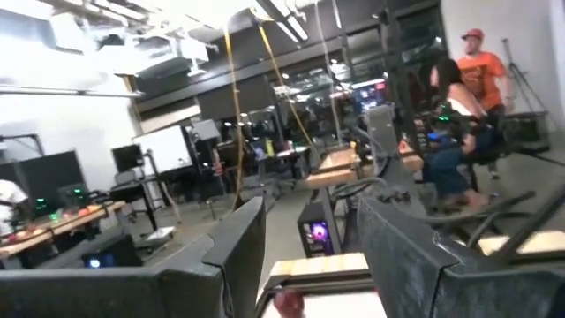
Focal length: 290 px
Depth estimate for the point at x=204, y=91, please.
Approximately 196.8 inches.

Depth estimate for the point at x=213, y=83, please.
Approximately 194.6 inches.

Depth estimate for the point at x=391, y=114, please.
Approximately 19.2 inches.

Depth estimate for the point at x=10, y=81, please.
Approximately 134.9 inches.

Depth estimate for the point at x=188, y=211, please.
Approximately 204.9 inches.

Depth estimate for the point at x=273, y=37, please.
Approximately 183.3 inches.

